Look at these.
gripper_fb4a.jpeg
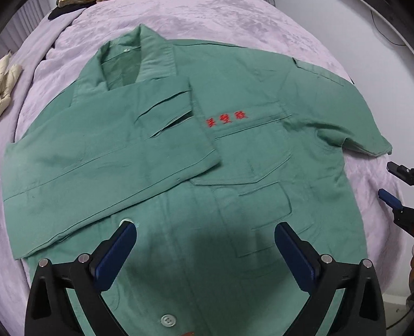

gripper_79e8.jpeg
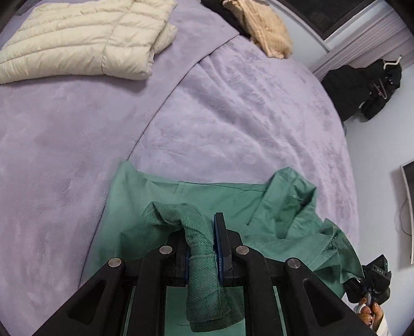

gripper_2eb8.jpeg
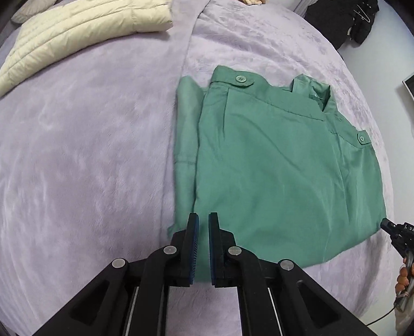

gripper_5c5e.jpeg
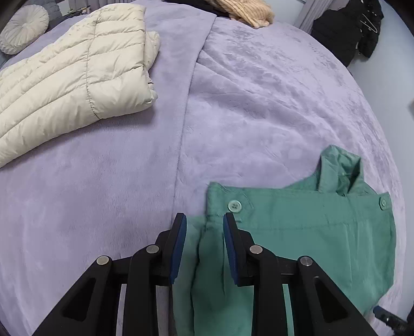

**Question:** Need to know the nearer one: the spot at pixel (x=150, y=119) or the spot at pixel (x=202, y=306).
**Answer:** The spot at pixel (x=202, y=306).

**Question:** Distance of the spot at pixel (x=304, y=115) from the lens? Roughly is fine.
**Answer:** That's 11 inches.

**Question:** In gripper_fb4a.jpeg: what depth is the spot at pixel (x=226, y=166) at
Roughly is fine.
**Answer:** Approximately 7 inches.

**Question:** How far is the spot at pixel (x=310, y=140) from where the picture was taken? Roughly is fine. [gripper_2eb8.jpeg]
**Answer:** The spot at pixel (x=310, y=140) sits about 9 inches away.

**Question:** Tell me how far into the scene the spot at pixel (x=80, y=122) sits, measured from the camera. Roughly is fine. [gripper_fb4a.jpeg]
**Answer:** The depth is 7 inches.

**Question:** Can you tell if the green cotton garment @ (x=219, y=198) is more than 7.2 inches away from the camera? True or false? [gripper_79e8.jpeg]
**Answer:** true

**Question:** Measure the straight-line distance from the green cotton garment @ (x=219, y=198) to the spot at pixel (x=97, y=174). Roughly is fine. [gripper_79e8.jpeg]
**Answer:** That's roughly 7 inches.

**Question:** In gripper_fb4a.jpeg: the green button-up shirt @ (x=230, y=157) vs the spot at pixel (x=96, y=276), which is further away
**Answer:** The green button-up shirt @ (x=230, y=157) lies farther out.

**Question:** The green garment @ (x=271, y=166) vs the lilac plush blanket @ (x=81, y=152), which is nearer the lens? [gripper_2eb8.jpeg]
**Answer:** Closer: the lilac plush blanket

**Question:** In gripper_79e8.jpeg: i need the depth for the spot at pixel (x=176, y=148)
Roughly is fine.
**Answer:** Maybe 9 inches.

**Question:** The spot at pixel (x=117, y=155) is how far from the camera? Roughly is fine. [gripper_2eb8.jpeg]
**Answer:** Roughly 7 inches from the viewpoint.

